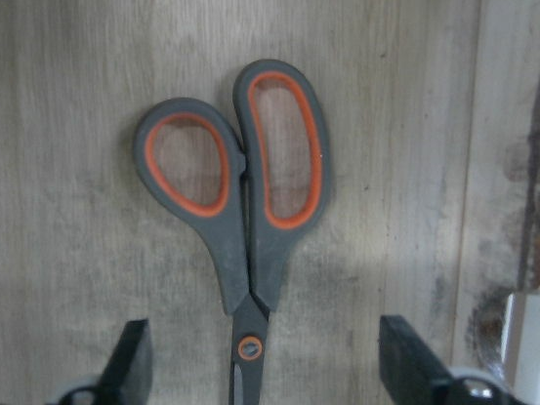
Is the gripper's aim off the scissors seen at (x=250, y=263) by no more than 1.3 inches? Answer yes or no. yes
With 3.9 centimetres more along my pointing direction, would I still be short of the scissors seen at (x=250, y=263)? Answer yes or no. no
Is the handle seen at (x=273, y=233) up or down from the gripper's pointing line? up
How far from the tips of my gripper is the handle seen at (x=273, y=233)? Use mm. 40
